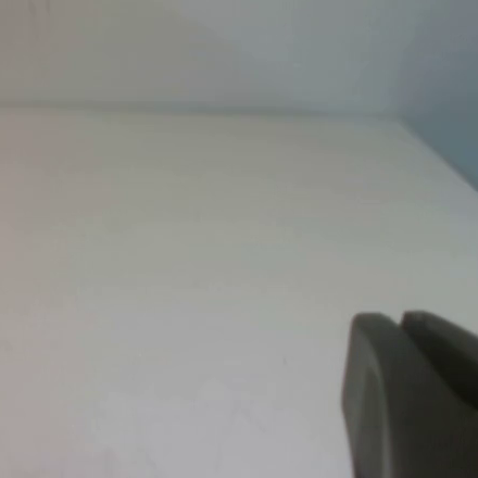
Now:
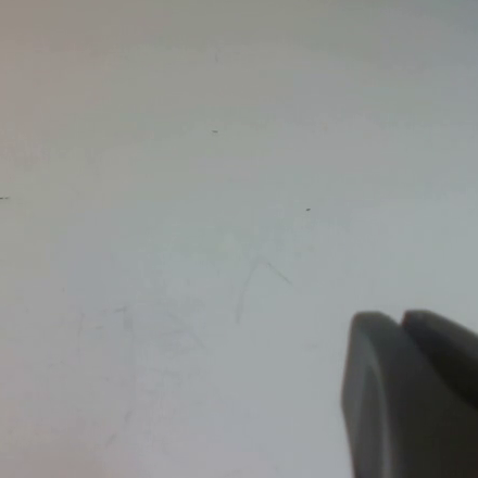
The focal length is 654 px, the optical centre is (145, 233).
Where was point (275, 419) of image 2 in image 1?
out of view
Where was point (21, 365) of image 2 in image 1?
out of view
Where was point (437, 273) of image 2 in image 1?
hidden
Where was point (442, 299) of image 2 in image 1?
hidden
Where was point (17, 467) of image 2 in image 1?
out of view
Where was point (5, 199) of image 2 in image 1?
out of view
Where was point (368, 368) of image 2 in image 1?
on the gripper
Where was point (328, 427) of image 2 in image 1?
out of view
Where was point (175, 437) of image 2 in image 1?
out of view
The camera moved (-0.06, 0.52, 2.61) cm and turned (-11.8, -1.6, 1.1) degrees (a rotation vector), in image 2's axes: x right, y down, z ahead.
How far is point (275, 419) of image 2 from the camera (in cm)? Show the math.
Match in image 1: out of view, so can't triangulate
Depth ≈ 25.5 cm
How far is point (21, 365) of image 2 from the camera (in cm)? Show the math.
Match in image 1: out of view, so can't triangulate
Depth ≈ 27.6 cm
